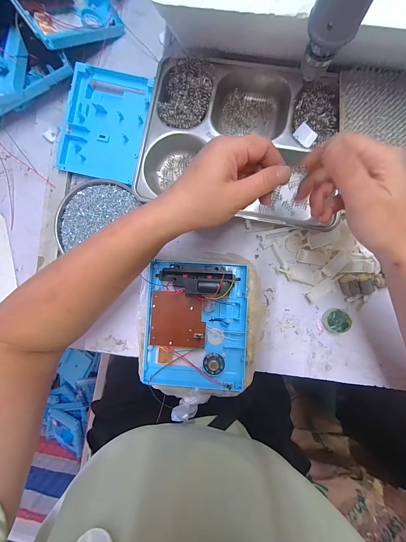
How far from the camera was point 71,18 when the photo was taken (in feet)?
1.152

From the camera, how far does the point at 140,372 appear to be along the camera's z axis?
315 mm

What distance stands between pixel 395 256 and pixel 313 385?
0.923 m

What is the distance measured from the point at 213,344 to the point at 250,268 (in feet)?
0.375

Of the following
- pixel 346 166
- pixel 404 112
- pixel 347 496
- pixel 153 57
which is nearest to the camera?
pixel 346 166

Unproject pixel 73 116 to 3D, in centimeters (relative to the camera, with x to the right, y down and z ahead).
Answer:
(-19.9, -23.7, 36.2)

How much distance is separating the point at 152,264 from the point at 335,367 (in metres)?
0.296

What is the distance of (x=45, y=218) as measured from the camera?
375 millimetres

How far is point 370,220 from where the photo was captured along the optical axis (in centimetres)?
18.9

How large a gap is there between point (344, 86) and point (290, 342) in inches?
13.91

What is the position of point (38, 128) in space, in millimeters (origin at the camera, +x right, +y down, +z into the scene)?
(-264, -228, 378)

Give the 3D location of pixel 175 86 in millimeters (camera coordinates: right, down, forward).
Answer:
(-40, -263, 337)

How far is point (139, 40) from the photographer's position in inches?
14.92

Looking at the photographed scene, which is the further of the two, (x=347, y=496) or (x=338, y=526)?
(x=347, y=496)

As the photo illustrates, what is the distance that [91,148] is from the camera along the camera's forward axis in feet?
1.207

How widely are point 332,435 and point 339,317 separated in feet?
2.534

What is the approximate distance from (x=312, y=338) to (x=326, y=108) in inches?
12.76

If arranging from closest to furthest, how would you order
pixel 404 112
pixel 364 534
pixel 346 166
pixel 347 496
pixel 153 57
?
pixel 346 166 < pixel 404 112 < pixel 153 57 < pixel 364 534 < pixel 347 496

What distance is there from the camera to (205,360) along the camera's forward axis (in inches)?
12.35

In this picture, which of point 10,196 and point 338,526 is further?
point 10,196

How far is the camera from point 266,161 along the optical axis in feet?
0.731

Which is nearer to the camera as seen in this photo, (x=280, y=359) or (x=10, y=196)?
(x=280, y=359)

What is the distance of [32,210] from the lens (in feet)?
1.229
